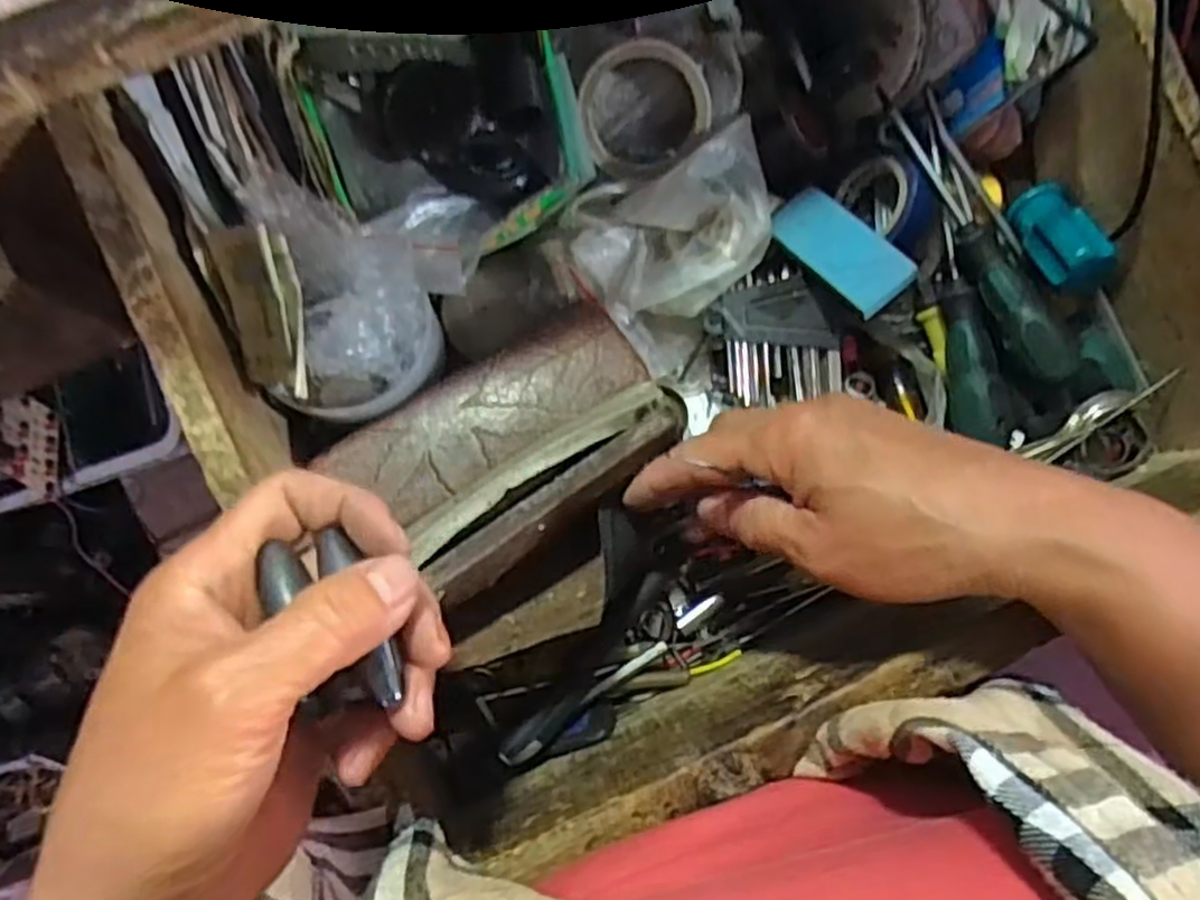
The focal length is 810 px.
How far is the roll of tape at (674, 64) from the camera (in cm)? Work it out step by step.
Opposite edges: (645, 36), (645, 177)
Actual size ≈ 6.4 cm
Size in the image = 177 − 36 = 141 px
Depth = focal length × actual size ÷ size in the image = 810 × 6.4 ÷ 141 = 36.8 cm
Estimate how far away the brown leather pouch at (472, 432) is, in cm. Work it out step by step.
Opposite edges: (398, 520), (628, 341)
Actual size ≈ 12.0 cm
Size in the image = √((628 − 398)² + (520 − 341)²) = 291 px
Depth = focal length × actual size ÷ size in the image = 810 × 12.0 ÷ 291 = 33.4 cm
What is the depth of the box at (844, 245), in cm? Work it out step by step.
Opposite edges: (787, 201), (896, 297)
Actual size ≈ 6.5 cm
Size in the image = √((896 − 787)² + (297 − 201)²) = 145 px
Depth = focal length × actual size ÷ size in the image = 810 × 6.5 ÷ 145 = 36.3 cm
